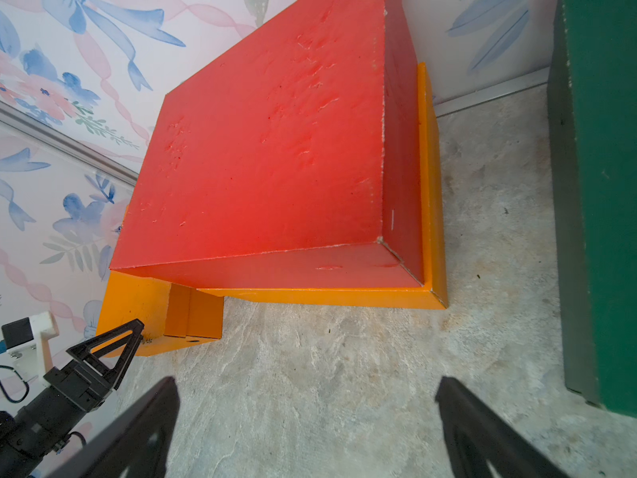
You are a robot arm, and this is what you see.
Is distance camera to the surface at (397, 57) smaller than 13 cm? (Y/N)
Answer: N.
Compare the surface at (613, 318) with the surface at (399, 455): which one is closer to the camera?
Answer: The surface at (613, 318), by the look of it.
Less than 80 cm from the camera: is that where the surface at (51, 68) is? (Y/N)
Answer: Y.
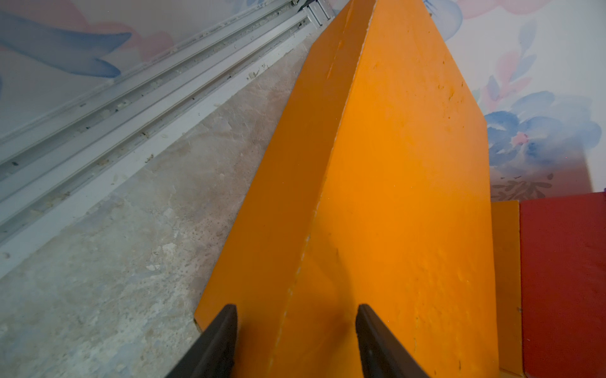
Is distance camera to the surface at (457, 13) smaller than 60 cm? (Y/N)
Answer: Y.
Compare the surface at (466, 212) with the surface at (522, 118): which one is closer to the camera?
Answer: The surface at (466, 212), by the look of it.
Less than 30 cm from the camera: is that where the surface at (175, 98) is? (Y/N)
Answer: Y.
